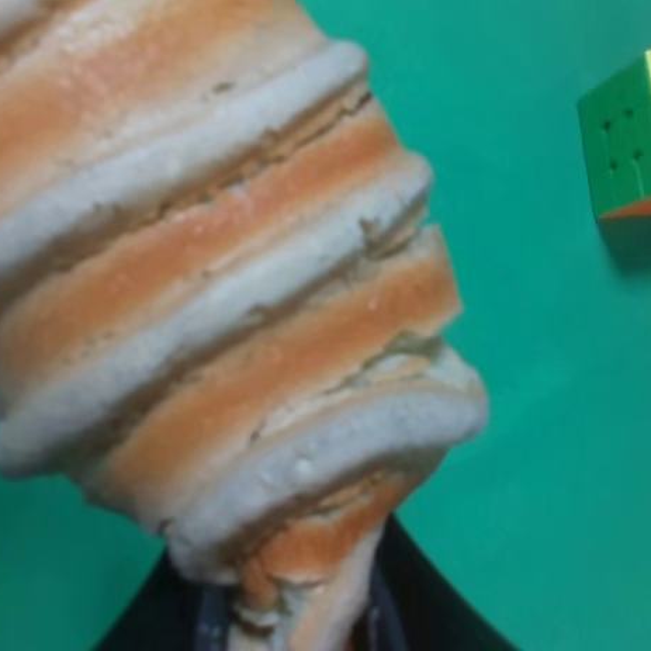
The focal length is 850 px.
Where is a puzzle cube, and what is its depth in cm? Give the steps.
Pixel: (639, 117)
Edges: (637, 62), (649, 213)
Size in the image = √((649 - 637)² + (213 - 62)²) = 151 px
True size ≈ 6.7 cm
Distance from the camera = focal length · true size / size in the image = 850 · 6.7 / 151 = 37.7 cm
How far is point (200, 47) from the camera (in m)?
0.089
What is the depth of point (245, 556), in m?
0.090
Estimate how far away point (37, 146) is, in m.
0.086
